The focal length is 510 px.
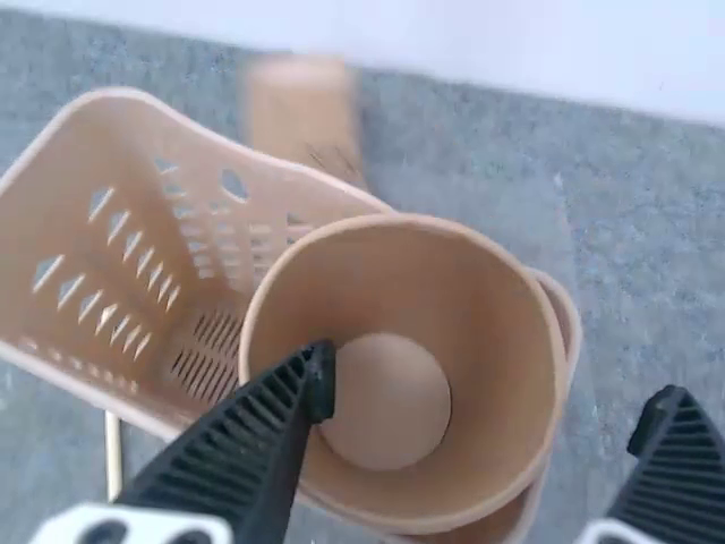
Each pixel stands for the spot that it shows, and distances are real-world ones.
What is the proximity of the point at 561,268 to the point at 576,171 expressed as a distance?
0.295 ft

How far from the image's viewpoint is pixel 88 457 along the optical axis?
9.61 inches

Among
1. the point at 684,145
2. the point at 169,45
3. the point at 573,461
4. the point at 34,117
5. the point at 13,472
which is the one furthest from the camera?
the point at 684,145

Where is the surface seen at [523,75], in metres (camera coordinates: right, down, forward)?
(0.119, -0.156, 0.406)

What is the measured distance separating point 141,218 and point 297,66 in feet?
0.70

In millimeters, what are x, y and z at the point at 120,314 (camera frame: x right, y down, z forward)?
(-109, 18, 221)

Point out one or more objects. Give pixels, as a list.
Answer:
- upright cup (392, 397)

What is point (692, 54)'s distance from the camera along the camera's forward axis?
386mm

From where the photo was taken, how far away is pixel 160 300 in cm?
24.7

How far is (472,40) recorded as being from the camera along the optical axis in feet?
1.24

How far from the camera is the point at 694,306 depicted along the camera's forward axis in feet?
1.15

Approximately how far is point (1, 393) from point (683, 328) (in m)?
0.40

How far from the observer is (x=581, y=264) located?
0.35 metres

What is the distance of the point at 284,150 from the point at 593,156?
23.7 centimetres

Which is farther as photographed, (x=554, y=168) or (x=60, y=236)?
(x=554, y=168)

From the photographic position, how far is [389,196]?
345 mm

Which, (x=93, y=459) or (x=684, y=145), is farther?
(x=684, y=145)

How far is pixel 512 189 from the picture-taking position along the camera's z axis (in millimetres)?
368
